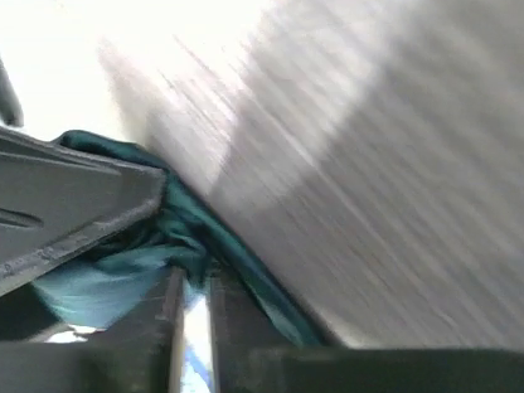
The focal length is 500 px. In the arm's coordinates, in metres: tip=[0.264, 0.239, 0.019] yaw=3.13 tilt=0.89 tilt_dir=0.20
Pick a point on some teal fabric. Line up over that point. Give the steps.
Teal fabric: at (187, 237)
Where the gripper would land: (197, 274)
Error right in the image ≈ -0.006 m
Error up in the image ≈ 0.012 m
Image right, in the arm's axes = (cos(yaw), sin(yaw)) = (cos(3.13), sin(3.13)) = (-1.000, 0.012)
Image up, in the arm's axes = (-sin(yaw), cos(yaw)) = (-0.012, -1.000)
Move = error right × image right + error up × image up = -0.006 × (-1.000, 0.012) + 0.012 × (-0.012, -1.000) = (0.006, -0.012) m
Target = tip + move = (0.264, 0.239) + (0.006, -0.012) = (0.270, 0.227) m
Length of the move = √(0.006² + (-0.012)²) = 0.013 m
Lined up already (within 0.02 m)? 0.013 < 0.02, so yes
